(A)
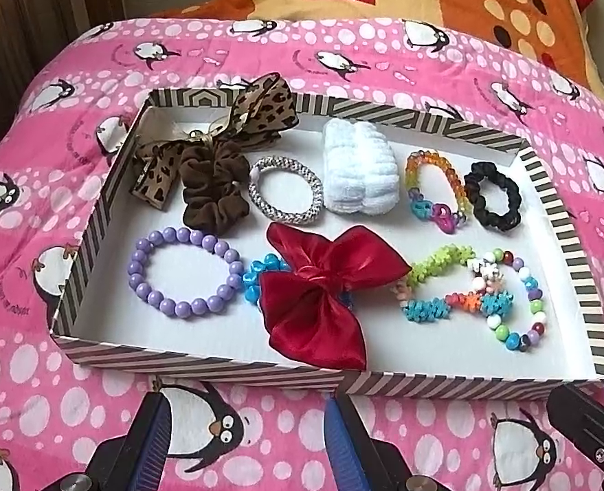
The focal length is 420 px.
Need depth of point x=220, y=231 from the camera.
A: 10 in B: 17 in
A
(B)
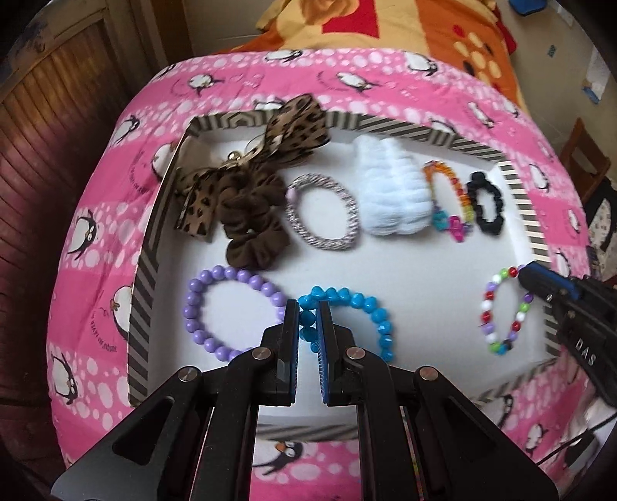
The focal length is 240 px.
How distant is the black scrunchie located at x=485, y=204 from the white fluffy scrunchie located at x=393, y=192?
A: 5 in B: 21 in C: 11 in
A
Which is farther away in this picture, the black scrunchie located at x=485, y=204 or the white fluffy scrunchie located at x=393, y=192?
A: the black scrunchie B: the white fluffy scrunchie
A
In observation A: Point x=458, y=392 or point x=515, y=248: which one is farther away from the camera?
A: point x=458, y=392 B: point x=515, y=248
B
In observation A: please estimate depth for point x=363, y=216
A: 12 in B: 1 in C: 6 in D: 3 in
A
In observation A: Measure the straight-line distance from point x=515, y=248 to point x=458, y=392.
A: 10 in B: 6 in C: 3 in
B
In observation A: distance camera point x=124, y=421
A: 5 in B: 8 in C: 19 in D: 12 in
B
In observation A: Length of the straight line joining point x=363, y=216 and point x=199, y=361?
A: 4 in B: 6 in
B
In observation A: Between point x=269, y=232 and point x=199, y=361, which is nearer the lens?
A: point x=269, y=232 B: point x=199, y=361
B
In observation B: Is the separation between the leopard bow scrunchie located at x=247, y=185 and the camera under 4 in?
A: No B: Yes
A
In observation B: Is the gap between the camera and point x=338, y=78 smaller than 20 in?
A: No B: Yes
B
